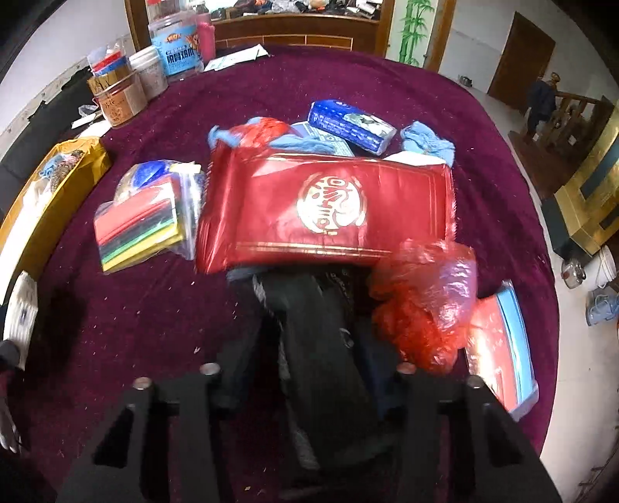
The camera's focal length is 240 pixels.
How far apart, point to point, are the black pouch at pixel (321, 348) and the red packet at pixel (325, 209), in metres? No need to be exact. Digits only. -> 0.07
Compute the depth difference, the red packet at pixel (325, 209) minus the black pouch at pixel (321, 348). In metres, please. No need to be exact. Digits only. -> 0.04
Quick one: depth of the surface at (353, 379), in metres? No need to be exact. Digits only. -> 0.08
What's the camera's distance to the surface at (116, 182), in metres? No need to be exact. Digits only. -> 0.19
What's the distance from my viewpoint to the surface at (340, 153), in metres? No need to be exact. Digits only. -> 0.18
